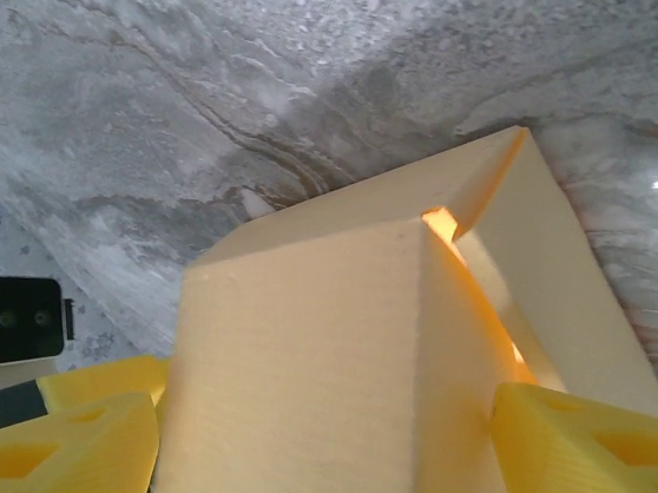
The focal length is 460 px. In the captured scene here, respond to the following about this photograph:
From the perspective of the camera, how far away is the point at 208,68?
16.5cm

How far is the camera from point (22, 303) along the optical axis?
22.3 centimetres

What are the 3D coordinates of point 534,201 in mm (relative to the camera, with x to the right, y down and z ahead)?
(46, -10, 104)

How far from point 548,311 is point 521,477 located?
34mm

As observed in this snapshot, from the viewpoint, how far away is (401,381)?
8.1 cm

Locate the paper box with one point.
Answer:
[304,304]

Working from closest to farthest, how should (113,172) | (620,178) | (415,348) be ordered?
1. (415,348)
2. (620,178)
3. (113,172)

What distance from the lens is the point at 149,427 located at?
9.1cm

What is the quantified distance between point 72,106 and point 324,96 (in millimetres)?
187

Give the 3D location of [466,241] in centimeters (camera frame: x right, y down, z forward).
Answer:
(2.5, -0.1, 8.6)

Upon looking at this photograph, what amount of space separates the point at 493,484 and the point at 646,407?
67 millimetres

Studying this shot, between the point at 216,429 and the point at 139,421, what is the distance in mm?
49

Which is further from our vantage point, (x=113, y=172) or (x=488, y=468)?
(x=113, y=172)

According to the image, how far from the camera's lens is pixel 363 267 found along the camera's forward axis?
9.4cm

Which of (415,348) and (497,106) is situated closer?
(415,348)

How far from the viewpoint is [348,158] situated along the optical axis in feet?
0.506

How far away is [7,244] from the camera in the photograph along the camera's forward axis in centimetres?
60.1

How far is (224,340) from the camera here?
13.8 cm
